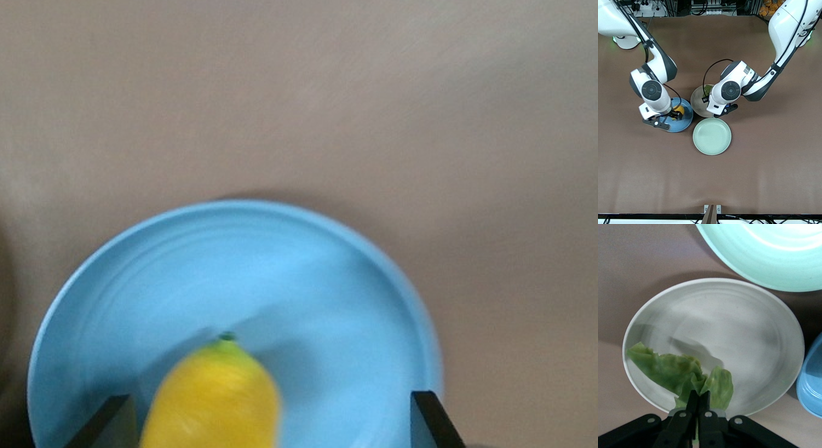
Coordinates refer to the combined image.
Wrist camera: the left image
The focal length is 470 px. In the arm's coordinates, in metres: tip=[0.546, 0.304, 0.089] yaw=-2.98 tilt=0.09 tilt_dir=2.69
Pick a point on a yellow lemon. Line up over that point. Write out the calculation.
Yellow lemon: pixel (209, 427)
Spot straight below the gripper: (272, 322)
Offset right in the image: about -0.027 m
Offset up in the image: about -0.030 m
Image right, in the arm's axes = (cos(yaw), sin(yaw)) = (cos(-2.98), sin(-2.98)) = (-0.987, -0.161)
Image up, in the arm's axes = (-sin(yaw), cos(yaw)) = (0.161, -0.987)
Move = offset right * image right + offset up * image up = -0.027 * (-0.987, -0.161) + (-0.030) * (0.161, -0.987) = (0.022, 0.034) m
Target = tip + move = (0.546, 0.304) + (0.022, 0.034) = (0.568, 0.338) m
Distance to move = sqrt(0.022^2 + 0.034^2) = 0.040 m
Lined up to begin with (within 0.02 m)? 0.040 >= 0.02, so no
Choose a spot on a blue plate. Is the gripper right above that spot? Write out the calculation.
Blue plate: pixel (314, 286)
Spot straight below the gripper: (272, 322)
Offset right in the image: about 0.021 m
Offset up in the image: about 0.019 m
Image right, in the arm's axes = (cos(yaw), sin(yaw)) = (cos(-2.98), sin(-2.98)) = (-0.987, -0.161)
Image up, in the arm's axes = (-sin(yaw), cos(yaw)) = (0.161, -0.987)
Move = offset right * image right + offset up * image up = 0.021 * (-0.987, -0.161) + 0.019 * (0.161, -0.987) = (-0.018, -0.022) m
Target = tip + move = (0.546, 0.304) + (-0.018, -0.022) = (0.528, 0.282) m
Distance to move = sqrt((-0.018)^2 + (-0.022)^2) = 0.028 m
Lined up (within 0.02 m)? 0.028 >= 0.02, so no
